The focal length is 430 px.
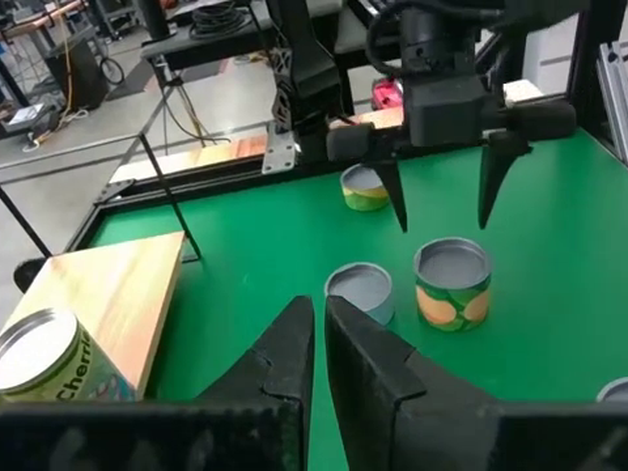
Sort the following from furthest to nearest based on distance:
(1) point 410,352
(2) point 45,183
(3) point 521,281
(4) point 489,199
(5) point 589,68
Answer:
(2) point 45,183
(5) point 589,68
(3) point 521,281
(4) point 489,199
(1) point 410,352

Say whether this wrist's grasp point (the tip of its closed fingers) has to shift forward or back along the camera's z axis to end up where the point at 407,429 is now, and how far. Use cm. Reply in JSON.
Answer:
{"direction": "back", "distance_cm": 5.5}

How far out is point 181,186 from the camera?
680 millimetres

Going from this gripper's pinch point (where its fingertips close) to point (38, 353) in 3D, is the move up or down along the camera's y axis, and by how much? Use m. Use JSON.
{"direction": "down", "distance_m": 0.060}

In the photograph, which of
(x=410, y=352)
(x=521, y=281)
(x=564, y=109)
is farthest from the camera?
(x=521, y=281)

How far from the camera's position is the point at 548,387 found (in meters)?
0.341

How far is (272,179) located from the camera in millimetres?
651

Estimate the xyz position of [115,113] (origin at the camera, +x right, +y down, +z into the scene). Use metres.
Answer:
(-1.929, -1.189, 3.969)

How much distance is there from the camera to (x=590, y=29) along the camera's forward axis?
542mm

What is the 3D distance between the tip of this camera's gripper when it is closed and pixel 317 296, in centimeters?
35.0

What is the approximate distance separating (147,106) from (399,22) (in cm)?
405.6

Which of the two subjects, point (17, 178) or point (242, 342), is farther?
point (17, 178)

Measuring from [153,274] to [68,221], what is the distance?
2.481 m

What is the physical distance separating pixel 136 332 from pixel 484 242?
37.4 cm

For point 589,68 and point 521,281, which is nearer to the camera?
point 521,281

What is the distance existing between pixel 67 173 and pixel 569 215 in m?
3.455

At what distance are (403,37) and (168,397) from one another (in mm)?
382

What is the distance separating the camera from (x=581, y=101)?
1.938 ft

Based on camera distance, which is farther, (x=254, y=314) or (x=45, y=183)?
(x=45, y=183)

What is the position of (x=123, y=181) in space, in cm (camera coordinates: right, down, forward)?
(-34.1, -9.7, 73.2)

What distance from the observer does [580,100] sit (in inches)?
23.27

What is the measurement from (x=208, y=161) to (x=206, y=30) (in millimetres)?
374

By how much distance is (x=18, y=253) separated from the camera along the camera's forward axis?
7.725 feet

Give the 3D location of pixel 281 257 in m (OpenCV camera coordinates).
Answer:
(-0.040, 0.026, 0.518)

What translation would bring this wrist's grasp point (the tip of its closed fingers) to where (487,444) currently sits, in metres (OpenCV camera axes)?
(0.014, -0.002, -0.072)

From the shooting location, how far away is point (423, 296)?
38.3 centimetres

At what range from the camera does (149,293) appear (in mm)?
442
